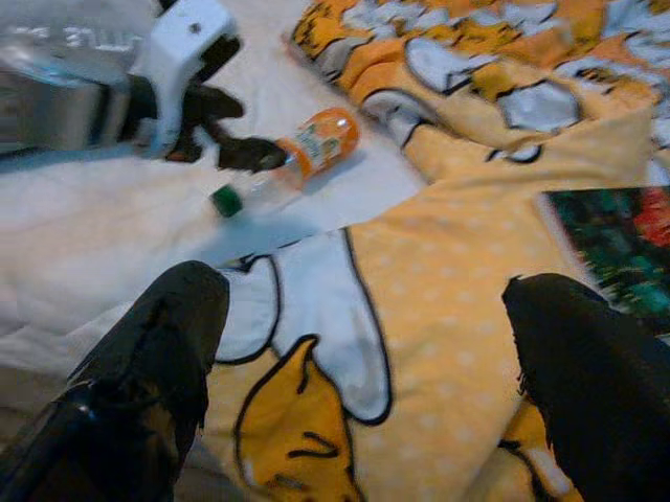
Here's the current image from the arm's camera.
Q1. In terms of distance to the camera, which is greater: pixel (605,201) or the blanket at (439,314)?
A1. Pixel (605,201)

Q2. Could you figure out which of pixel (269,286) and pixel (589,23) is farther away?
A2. Pixel (589,23)

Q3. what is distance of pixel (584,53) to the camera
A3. 666 millimeters

